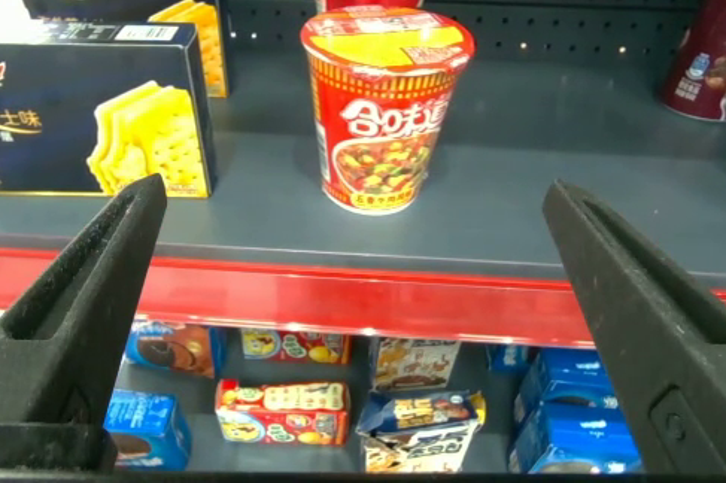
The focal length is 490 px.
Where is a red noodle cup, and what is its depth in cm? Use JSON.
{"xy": [391, 52], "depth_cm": 24.0}
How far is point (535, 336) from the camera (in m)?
0.277
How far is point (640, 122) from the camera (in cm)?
38.8
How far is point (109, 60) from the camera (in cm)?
25.9
